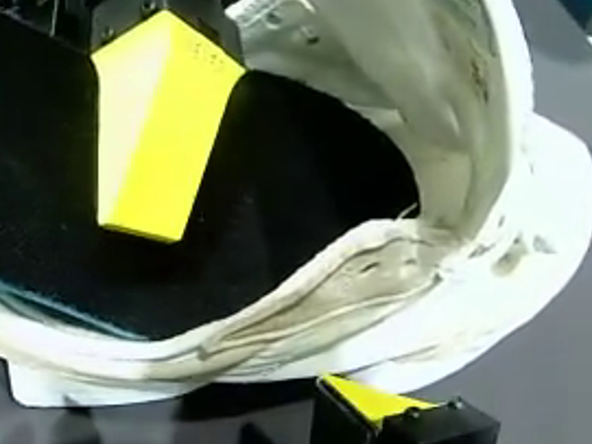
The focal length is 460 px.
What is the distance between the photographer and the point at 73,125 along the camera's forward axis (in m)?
0.076

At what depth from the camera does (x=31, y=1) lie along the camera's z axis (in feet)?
0.369

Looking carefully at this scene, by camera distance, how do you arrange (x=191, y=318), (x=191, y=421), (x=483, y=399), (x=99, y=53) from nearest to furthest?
(x=99, y=53), (x=191, y=318), (x=191, y=421), (x=483, y=399)

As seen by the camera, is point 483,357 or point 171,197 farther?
point 483,357

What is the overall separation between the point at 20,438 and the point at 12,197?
0.141m

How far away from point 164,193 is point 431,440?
66mm

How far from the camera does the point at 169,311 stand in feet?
0.317

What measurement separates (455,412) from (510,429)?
144mm

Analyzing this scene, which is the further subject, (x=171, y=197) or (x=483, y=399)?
(x=483, y=399)

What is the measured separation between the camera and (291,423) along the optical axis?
176 millimetres

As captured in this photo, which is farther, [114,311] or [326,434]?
[326,434]

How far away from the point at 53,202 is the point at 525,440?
0.224 meters

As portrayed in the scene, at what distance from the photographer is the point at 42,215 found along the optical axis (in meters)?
0.070

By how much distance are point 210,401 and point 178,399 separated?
0.013 meters

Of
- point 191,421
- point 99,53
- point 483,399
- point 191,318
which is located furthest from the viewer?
point 483,399

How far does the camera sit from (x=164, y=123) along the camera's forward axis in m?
0.081

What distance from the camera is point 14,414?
15.3 centimetres

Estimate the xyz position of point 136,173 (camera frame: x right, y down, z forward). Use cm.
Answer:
(-2.9, -0.9, 8.0)

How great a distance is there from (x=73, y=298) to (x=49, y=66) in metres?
0.044

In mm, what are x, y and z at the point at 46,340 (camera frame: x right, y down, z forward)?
(-59, 29, 98)

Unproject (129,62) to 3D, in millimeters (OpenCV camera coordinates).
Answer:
(-30, -30, 78)

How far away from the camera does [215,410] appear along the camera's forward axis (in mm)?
173

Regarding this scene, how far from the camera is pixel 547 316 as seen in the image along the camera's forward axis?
0.218 m
